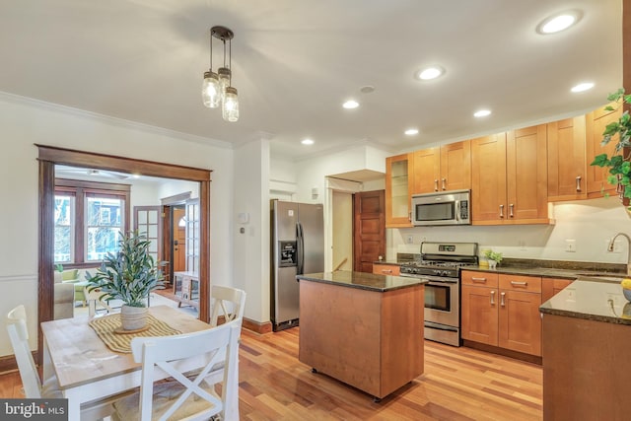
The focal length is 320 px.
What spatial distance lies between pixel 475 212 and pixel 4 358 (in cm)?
501

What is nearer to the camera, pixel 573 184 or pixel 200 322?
pixel 200 322

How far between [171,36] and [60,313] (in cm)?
395

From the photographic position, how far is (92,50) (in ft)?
7.16

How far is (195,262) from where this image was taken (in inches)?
231

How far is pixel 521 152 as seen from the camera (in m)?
3.45

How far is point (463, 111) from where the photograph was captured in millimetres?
3340

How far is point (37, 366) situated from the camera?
305 centimetres

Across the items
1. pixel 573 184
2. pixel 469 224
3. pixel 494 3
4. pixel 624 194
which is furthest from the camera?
pixel 469 224

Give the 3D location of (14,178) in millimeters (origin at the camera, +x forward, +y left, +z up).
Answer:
(2986, 2839, 297)

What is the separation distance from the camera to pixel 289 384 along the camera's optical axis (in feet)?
8.92

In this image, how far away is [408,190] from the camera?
441cm

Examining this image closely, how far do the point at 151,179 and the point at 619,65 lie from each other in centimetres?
791

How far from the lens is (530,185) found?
3.39 metres

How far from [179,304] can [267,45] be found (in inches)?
212

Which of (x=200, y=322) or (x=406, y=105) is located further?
(x=406, y=105)

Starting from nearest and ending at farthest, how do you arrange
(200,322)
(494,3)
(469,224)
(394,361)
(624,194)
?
(624,194), (494,3), (200,322), (394,361), (469,224)

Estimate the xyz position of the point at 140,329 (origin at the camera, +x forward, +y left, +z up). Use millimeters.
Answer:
(1908, 1054, -719)

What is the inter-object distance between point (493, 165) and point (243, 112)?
288 centimetres

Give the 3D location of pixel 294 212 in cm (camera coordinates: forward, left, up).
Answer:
(444, 30, -3)

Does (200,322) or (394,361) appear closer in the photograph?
(200,322)

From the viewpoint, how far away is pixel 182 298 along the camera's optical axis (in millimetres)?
5801

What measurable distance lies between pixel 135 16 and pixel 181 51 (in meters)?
0.39
